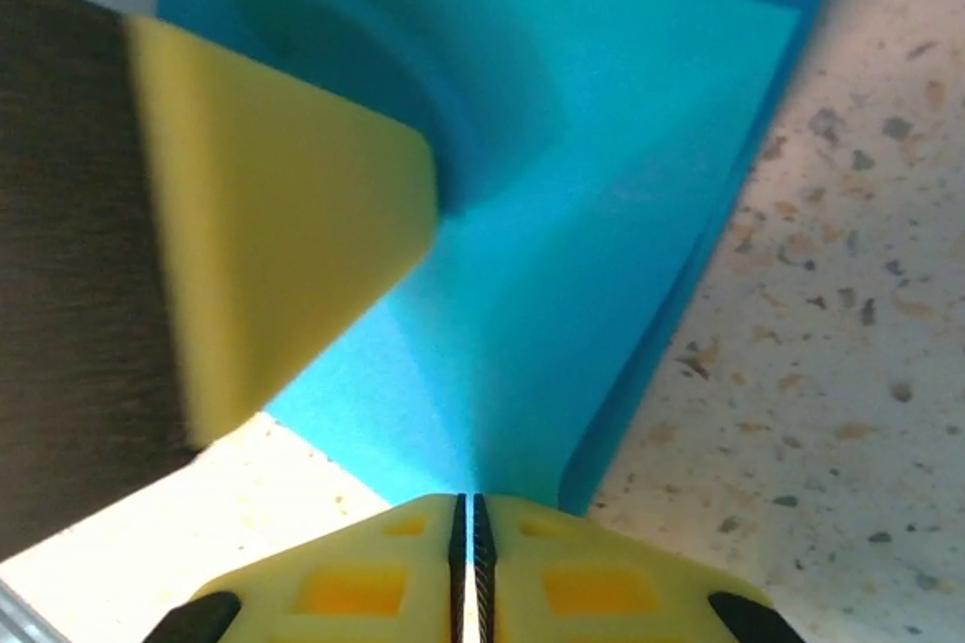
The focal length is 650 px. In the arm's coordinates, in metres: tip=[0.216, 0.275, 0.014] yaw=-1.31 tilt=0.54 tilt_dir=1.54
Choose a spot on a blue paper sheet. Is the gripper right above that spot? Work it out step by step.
Blue paper sheet: at (587, 45)
Going straight down, the gripper lands at: (494, 498)
Error right in the picture ≈ 0.013 m
Error up in the picture ≈ 0.065 m
Picture right, in the arm's axes = (cos(yaw), sin(yaw)) = (cos(-1.31), sin(-1.31)) = (0.258, -0.966)
Picture up, in the arm's axes = (-sin(yaw), cos(yaw)) = (0.966, 0.258)
Move = error right × picture right + error up × picture up = 0.013 × (0.258, -0.966) + 0.065 × (0.966, 0.258) = (0.066, 0.004) m
Target = tip + move = (0.216, 0.275) + (0.066, 0.004) = (0.282, 0.279) m
Length of the move = √(0.066² + 0.004²) = 0.066 m
Lined up (within 0.02 m)? 0.066 ≥ 0.02, so no
